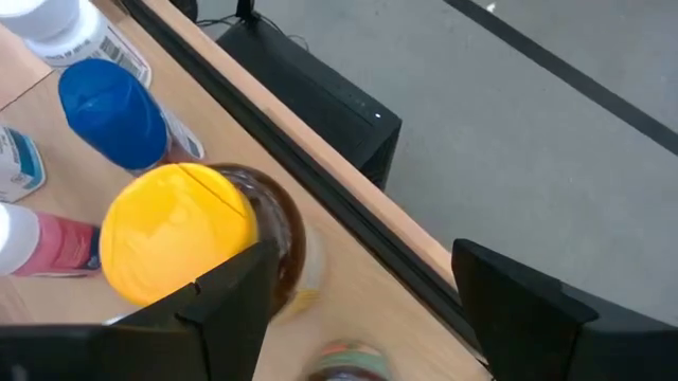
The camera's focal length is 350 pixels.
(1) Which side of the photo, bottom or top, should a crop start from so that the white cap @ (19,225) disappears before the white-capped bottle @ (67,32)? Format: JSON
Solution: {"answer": "bottom"}
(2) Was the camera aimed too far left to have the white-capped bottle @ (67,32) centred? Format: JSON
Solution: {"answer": "no"}
